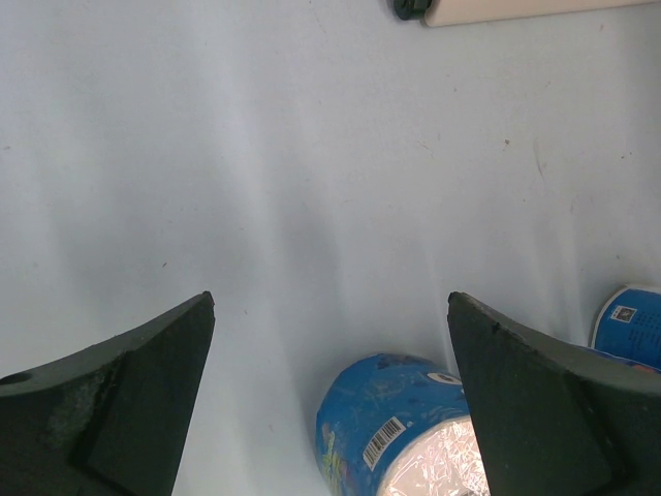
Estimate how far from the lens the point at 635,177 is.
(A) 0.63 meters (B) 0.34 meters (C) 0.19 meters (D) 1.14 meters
B
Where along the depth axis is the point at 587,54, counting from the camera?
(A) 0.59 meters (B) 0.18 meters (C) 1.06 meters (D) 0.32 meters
D
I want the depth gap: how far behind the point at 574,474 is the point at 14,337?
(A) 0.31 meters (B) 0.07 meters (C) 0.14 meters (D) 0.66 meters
C
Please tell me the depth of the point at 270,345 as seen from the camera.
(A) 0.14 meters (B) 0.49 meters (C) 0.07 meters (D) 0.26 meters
D
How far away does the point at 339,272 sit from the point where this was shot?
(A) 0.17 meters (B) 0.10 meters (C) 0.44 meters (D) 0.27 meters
D
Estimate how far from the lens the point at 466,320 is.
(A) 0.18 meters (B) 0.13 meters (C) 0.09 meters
B
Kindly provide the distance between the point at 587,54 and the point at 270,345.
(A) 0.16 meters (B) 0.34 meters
B
